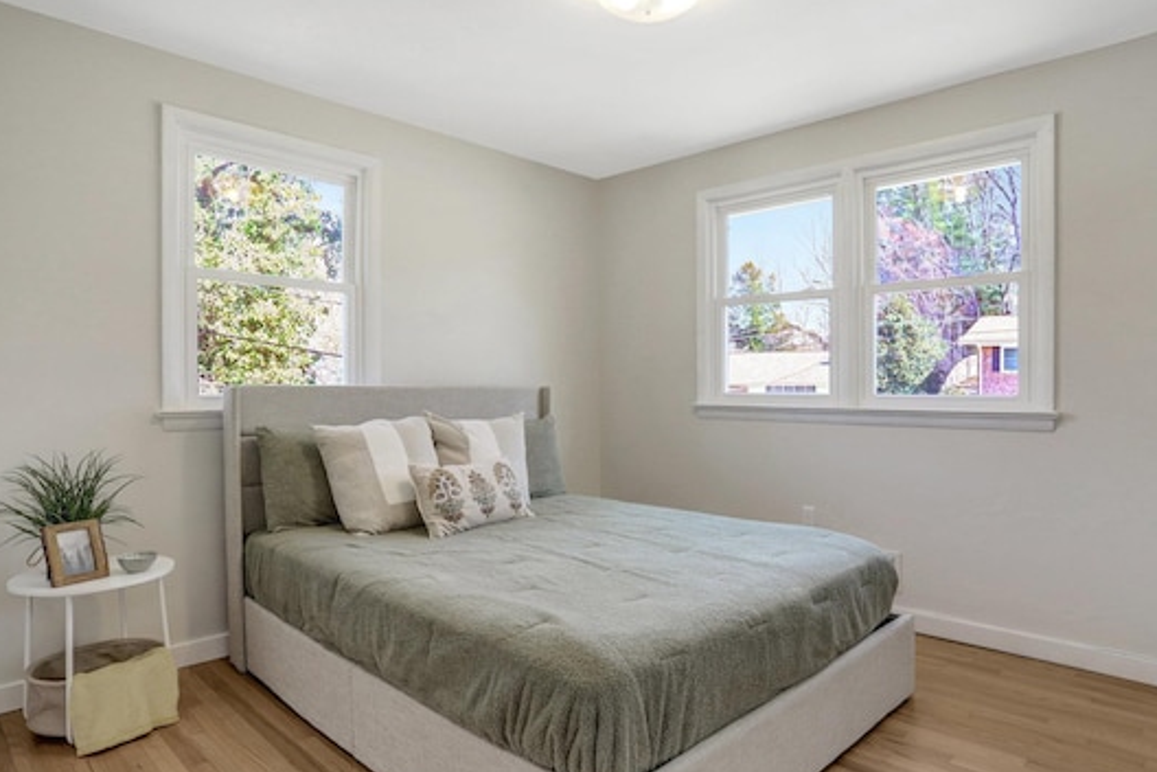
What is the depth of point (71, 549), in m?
2.287
